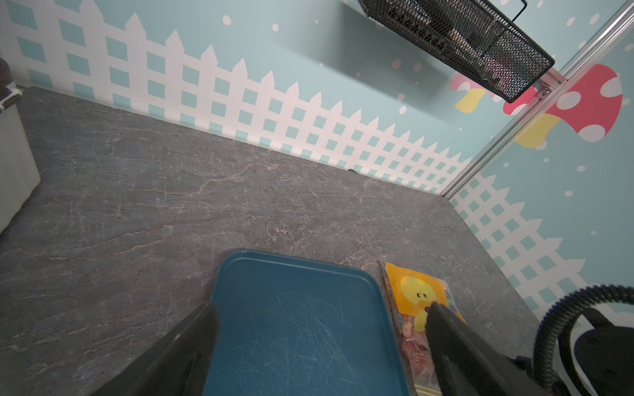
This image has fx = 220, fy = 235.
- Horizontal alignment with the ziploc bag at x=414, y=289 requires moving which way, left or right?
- Confirmed: right.
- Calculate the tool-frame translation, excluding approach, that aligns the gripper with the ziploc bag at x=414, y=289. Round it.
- The gripper should go 7 inches right and 10 inches down.
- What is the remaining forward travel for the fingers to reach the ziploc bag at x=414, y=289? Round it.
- Close to 9 inches.
